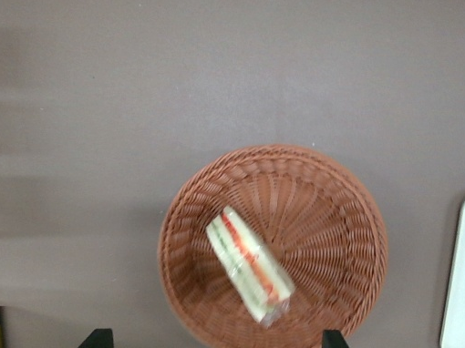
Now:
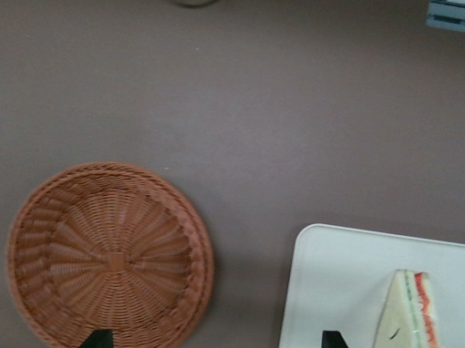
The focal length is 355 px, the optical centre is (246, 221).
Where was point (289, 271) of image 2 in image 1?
[453, 243]
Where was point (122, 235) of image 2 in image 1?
[273, 224]
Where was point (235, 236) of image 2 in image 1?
[393, 211]
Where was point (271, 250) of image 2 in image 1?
[433, 222]
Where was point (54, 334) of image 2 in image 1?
[215, 334]
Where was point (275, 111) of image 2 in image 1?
[435, 64]
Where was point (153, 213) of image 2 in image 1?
[306, 196]
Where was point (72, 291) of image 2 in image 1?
[222, 289]
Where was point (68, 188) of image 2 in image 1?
[216, 179]
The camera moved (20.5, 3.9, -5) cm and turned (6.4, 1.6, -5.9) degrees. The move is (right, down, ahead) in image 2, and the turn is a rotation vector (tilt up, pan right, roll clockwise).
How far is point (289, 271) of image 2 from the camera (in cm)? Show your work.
In image 1: (453, 243)
Lens distortion: small
With the camera's turn undone = (453, 243) rotated by (-6.4, -1.6, 5.9) degrees = (438, 303)
Disparity in x = 438 - 289 = 149 px
Pixels from centre = 438 - 246 = 192 px
Depth = (focal length * move right - pixels from centre * move ahead) / disparity = (355 * 20.5 - 192 * (-5)) / 149 = (7277.5 - (-960)) / 149 = 8237.5 / 149 = 55.3 cm
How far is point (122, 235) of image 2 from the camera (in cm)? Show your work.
In image 1: (273, 224)
Lens distortion: small
With the camera's turn undone = (273, 224) rotated by (-6.4, -1.6, 5.9) degrees = (261, 266)
Disparity in x = 261 - 122 = 139 px
Pixels from centre = 261 - 246 = 15 px
Depth = (focal length * move right - pixels from centre * move ahead) / disparity = (355 * 20.5 - 15 * (-5)) / 139 = (7277.5 - (-75)) / 139 = 7352.5 / 139 = 52.9 cm
